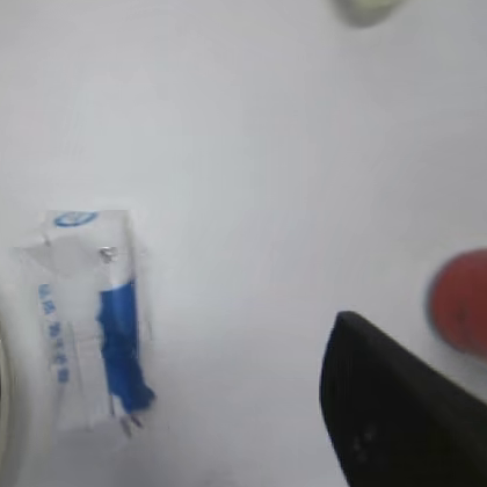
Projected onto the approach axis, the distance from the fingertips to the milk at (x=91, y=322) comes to 14.7 cm.
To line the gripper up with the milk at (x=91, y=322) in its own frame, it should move 3.5 cm to the left and 8.2 cm down.
